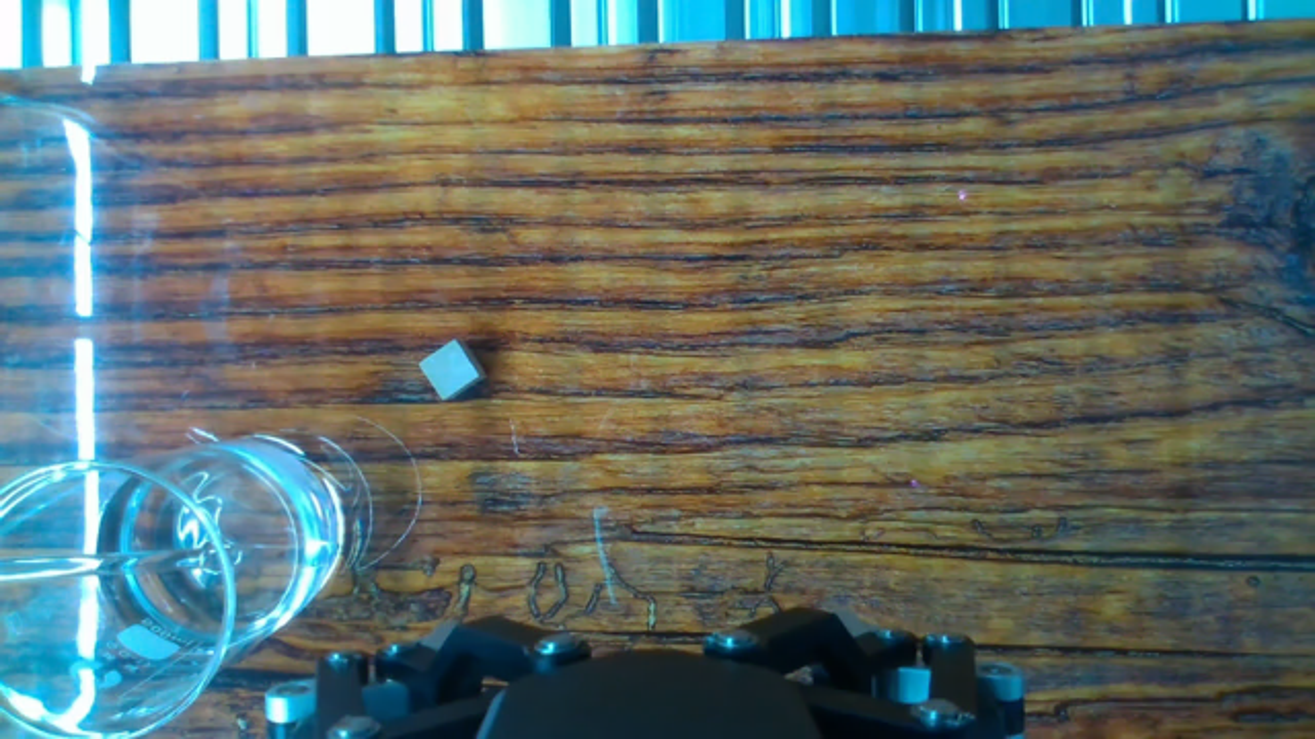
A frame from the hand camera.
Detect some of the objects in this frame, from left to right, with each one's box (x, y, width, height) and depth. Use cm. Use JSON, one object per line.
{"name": "clear glass cup", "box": [0, 435, 380, 302], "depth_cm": 39.7}
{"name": "small gray cube", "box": [419, 341, 66, 59], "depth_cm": 40.6}

